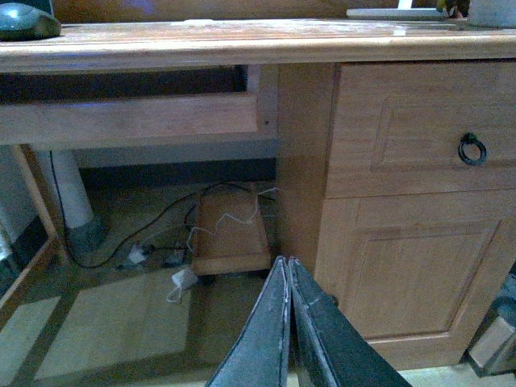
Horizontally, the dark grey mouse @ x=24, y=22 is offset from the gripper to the left.
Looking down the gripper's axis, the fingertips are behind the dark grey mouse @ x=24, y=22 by 34.5 cm.
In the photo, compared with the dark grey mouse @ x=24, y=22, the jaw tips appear lower.
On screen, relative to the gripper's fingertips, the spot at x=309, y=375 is lower.
